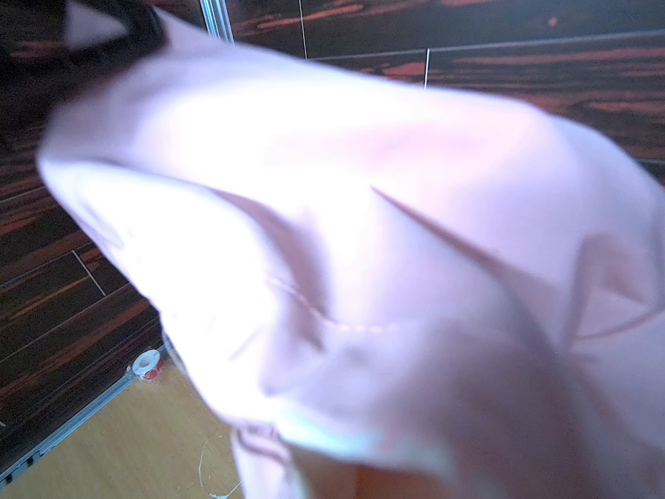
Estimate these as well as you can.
The point at (491, 23) further away than the point at (37, 484)? (Y/N)

N

Farther one, the point at (13, 193) or the point at (607, 96)?

The more distant is the point at (13, 193).

Compare the depth of the point at (131, 452) and the point at (272, 440). Which is farther?

The point at (131, 452) lies farther out.

Find the distance between the point at (89, 289) and the camera.

54.1 cm from the camera.

